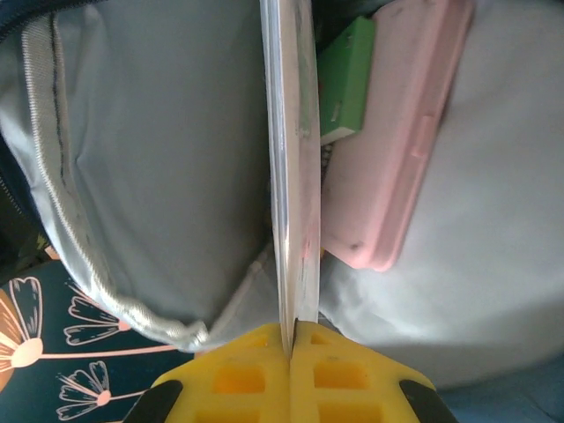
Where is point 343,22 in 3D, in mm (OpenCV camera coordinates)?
(55, -172, 308)

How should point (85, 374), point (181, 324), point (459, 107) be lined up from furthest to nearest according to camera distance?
point (85, 374) > point (459, 107) > point (181, 324)

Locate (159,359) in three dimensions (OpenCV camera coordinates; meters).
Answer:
(-0.245, 0.289, 0.691)

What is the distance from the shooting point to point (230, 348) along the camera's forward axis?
0.075 meters

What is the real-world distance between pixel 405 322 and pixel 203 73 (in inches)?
8.48

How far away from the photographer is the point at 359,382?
0.069 m

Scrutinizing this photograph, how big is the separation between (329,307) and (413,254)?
4.48 inches

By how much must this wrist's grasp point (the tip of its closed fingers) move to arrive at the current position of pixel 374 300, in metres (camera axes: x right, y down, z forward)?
(0.071, 0.033, 0.182)

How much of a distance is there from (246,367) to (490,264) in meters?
0.183

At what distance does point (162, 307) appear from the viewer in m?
0.171

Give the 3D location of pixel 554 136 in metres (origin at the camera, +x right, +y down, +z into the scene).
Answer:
(0.142, -0.041, 0.180)

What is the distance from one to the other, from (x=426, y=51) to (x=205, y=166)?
0.544ft

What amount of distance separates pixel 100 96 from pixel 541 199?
225 millimetres

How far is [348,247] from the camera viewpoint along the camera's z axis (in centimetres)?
27.0

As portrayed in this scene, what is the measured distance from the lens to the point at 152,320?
15.9 cm

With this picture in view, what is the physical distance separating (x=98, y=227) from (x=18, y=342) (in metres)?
0.616

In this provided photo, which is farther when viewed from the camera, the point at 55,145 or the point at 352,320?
the point at 352,320

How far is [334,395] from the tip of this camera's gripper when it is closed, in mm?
36

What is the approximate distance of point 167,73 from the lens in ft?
0.613

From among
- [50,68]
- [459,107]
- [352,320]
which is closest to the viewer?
[50,68]

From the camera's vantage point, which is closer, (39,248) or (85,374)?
(39,248)

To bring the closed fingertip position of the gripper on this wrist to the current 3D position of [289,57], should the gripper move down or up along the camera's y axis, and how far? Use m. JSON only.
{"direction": "up", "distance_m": 0.073}

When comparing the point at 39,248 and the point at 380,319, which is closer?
the point at 39,248

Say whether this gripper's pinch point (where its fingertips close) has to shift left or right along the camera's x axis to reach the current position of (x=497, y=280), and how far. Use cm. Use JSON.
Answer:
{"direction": "right", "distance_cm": 12.0}

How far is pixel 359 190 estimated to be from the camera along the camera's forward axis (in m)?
0.270

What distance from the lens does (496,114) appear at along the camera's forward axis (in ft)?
0.687

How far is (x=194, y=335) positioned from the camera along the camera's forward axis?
0.592 ft
